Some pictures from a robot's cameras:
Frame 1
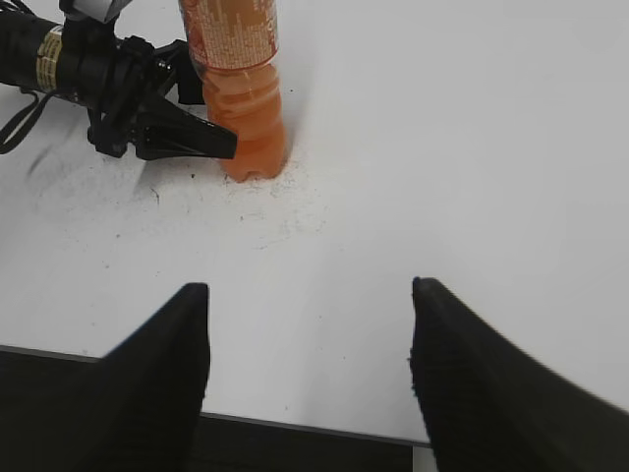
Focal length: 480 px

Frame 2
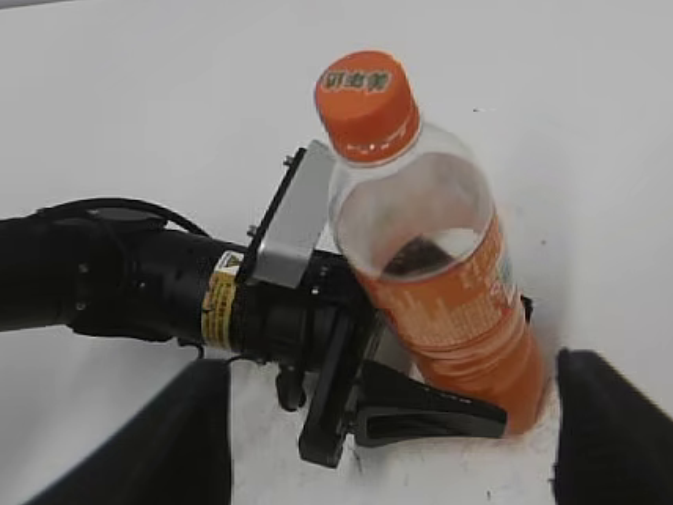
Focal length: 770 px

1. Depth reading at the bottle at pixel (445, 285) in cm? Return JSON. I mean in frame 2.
{"estimate_cm": 26.5}
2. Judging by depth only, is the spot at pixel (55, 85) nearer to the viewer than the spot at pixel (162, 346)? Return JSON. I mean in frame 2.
{"estimate": false}
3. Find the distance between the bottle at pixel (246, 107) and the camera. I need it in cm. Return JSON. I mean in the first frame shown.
{"estimate_cm": 32.0}
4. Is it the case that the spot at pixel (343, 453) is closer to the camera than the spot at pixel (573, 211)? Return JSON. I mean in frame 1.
{"estimate": true}
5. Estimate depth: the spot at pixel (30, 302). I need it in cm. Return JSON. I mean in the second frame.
{"estimate_cm": 38.5}
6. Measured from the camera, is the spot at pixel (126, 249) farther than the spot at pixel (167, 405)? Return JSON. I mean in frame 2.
{"estimate": true}
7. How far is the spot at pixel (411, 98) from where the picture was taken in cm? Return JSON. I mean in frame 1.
{"estimate_cm": 45.0}
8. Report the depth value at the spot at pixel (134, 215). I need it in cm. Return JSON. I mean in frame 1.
{"estimate_cm": 38.1}
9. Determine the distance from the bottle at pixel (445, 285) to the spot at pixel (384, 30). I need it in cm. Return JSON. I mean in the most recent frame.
{"estimate_cm": 39.1}
